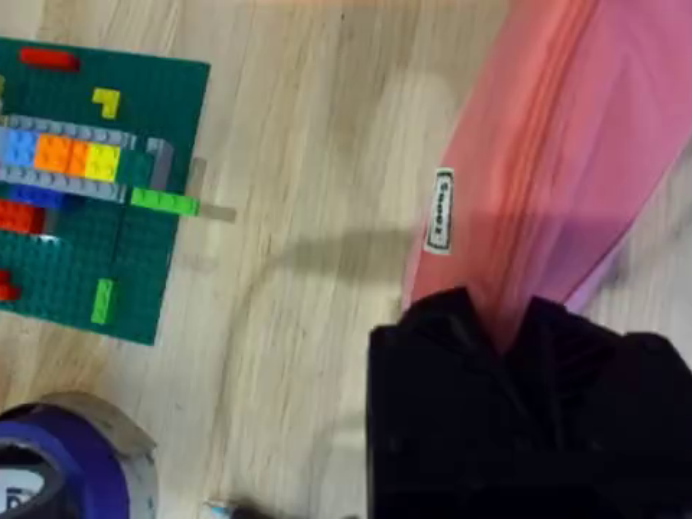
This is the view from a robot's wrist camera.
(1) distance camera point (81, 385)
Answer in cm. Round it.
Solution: Estimated at 30 centimeters.
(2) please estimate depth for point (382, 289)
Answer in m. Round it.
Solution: I'd say 0.27 meters.
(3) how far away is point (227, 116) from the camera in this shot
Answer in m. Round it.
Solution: Estimated at 0.29 meters.
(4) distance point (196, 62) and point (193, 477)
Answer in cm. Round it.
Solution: Looks like 23 centimeters.
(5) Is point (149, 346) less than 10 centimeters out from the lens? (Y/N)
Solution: N
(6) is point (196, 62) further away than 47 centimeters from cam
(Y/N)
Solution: N
